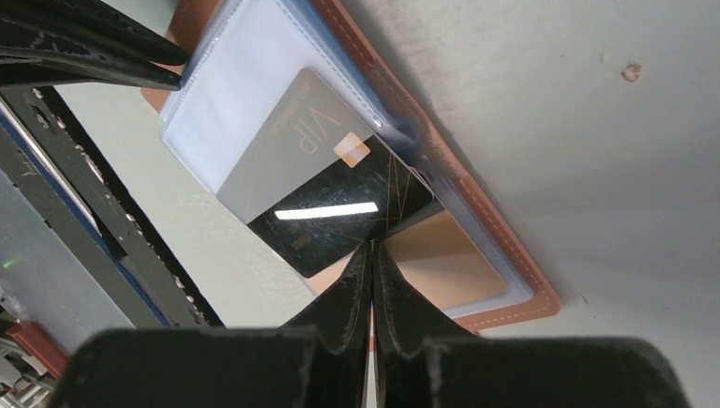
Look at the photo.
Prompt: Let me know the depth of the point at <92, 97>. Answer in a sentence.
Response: The range from the camera to the point at <92, 97> is 0.20 m.

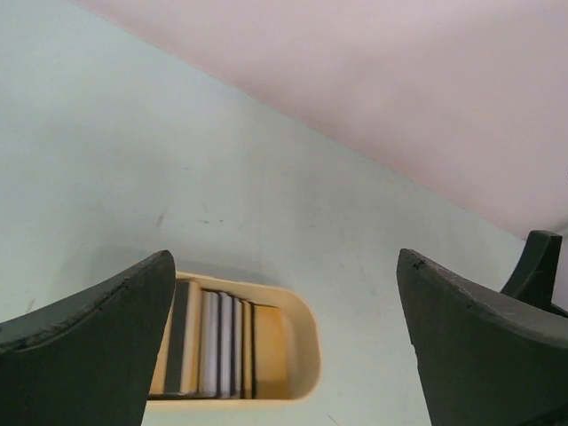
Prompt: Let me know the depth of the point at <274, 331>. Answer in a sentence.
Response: The range from the camera to the point at <274, 331> is 0.37 m.

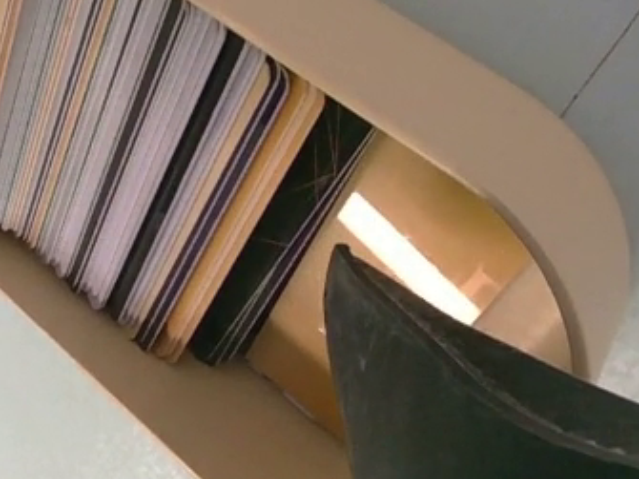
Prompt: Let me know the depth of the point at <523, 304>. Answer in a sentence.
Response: The range from the camera to the point at <523, 304> is 0.16 m.

